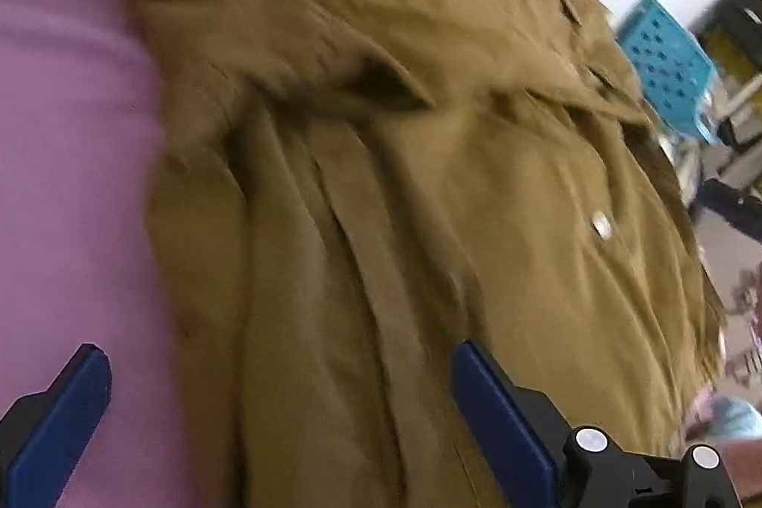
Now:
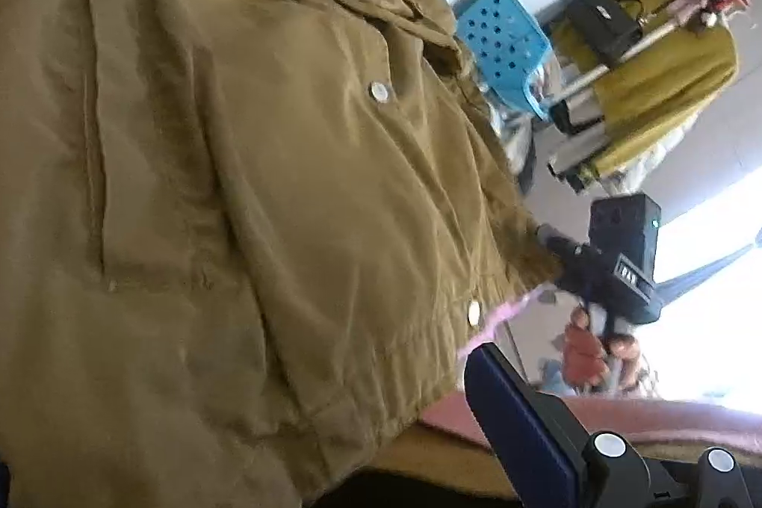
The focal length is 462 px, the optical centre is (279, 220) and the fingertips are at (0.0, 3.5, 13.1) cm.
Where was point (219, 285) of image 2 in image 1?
out of view
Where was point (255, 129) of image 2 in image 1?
[511, 339]
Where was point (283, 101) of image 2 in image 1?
[529, 288]
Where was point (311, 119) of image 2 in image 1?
[554, 299]
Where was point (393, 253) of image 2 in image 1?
[621, 428]
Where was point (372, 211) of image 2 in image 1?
[605, 389]
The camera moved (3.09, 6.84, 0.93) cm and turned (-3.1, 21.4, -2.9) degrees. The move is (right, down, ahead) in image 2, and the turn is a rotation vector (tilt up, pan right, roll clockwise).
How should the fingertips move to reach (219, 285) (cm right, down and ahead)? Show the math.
Same point in image 1: out of view, so can't triangulate
Depth by eye ≈ 13.5 cm
Right of the camera = (x − centre x) × depth / focal length = (219 − 279) × 13.5 / 462 = -1.8 cm
Down from the camera = (y − centre y) × depth / focal length = (285 − 220) × 13.5 / 462 = 1.9 cm
Offset = (right, down, depth) − fingertips = (-1.8, 1.9, 13.5) − (0.0, 3.5, 13.1) = (-1.8, -1.6, 0.4) cm
If I closed now, would that point be between the fingertips? maybe
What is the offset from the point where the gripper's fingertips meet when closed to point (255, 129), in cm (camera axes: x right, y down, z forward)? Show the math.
Same point in image 1: (511, 339)
Lens distortion: significant, but it mostly cancels in the depth
Without the rotation = (511, 339) rotated by (3.1, -21.4, 2.9) degrees = (315, 308)
Parallax in y = 308 − 129 = 179 px
Pixels from centre = 308 − 220 = 88 px
Depth = (focal length × move down − pixels from centre × move ahead) / parallax = (462 × 6.84 − 88 × 0.93) / 179 = (3160.08 − 81.84) / 179 = 3078.24 / 179 = 17.2 cm
Right of the camera = (x − centre x) × depth / focal length = (255 − 279) × 17.2 / 462 = -0.9 cm
Down from the camera = (y − centre y) × depth / focal length = (129 − 220) × 17.2 / 462 = -3.4 cm
Offset = (right, down, depth) − fingertips = (-0.9, -3.4, 17.2) − (0.0, 3.5, 13.1) = (-0.9, -6.9, 4.1) cm
If I closed now, would that point be between the fingertips? no
